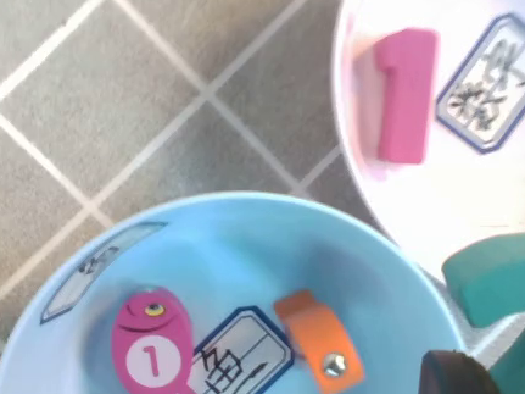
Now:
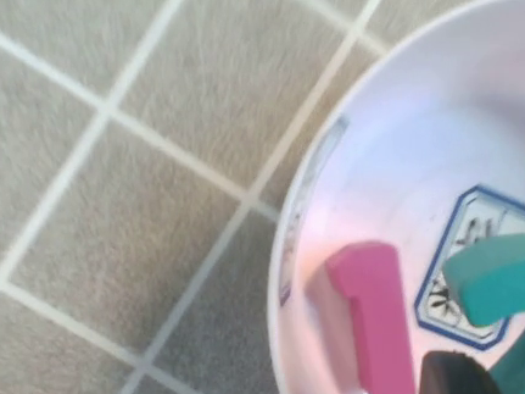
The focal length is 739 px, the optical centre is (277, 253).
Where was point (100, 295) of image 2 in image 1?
[187, 23]
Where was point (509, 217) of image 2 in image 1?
out of view
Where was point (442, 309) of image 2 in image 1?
[458, 110]
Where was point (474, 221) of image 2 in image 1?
[501, 42]
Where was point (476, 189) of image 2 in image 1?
[509, 16]
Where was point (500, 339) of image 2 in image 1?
[497, 147]
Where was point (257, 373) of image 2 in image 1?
[297, 125]
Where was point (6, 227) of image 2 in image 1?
out of view
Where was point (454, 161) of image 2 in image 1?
out of view
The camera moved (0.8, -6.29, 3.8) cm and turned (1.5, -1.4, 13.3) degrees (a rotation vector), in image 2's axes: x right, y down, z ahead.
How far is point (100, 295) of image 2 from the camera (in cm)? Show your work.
Same point in image 1: (187, 23)
Lens distortion: small
Without the rotation = (187, 23) rotated by (-1.5, 1.4, -13.3) degrees = (158, 69)
Parallax in y = 69 - 295 = -226 px
Pixels from centre = 69 - 253 = -184 px
Depth = (focal length * move down - pixels from centre * move ahead) / parallax = (739 * (-6.29) - (-184) * 3.8) / (-226) = (-4648.31 - (-699.2)) / (-226) = -3949.11 / (-226) = 17.5 cm
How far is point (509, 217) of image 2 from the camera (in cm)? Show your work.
Same point in image 1: out of view, so can't triangulate
Estimated depth ~ 18.4 cm
